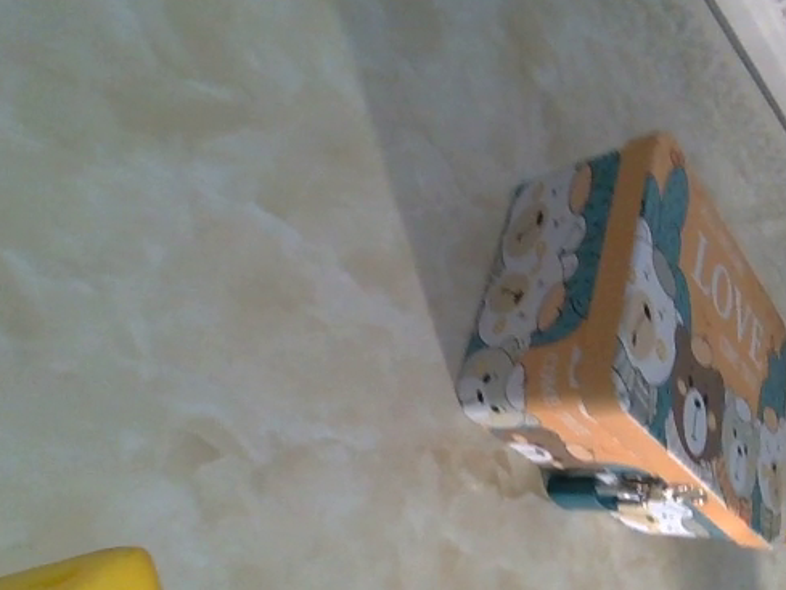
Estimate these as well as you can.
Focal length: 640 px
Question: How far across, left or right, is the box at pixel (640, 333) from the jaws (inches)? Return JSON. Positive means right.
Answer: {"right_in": 2.3}

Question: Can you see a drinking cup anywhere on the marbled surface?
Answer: No, there's no cup in view

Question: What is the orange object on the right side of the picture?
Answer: A box with cartoon animals on it

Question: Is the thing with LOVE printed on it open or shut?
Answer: Shut

